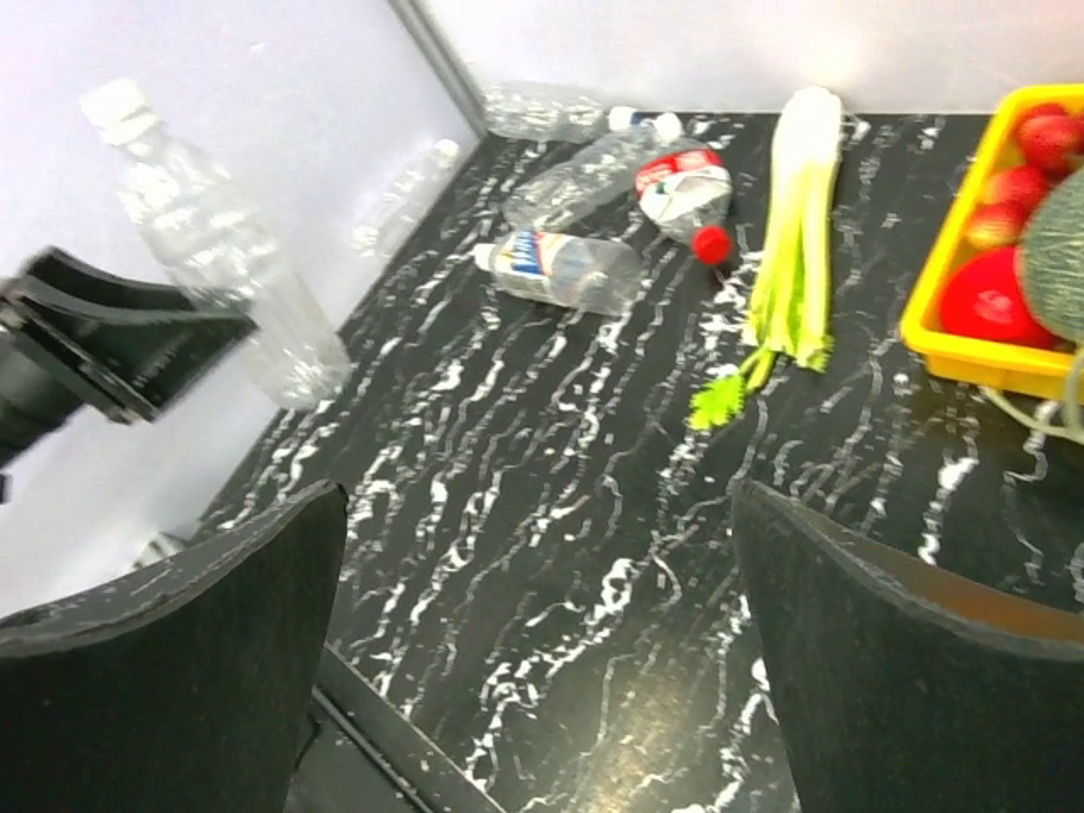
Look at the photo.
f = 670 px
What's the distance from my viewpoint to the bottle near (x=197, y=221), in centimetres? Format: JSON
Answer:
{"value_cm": 39}
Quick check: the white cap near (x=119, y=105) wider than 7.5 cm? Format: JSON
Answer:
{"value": false}
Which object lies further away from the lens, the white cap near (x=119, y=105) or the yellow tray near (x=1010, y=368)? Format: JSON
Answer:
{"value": "yellow tray"}
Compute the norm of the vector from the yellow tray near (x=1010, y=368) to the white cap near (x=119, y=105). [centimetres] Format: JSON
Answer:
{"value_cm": 55}
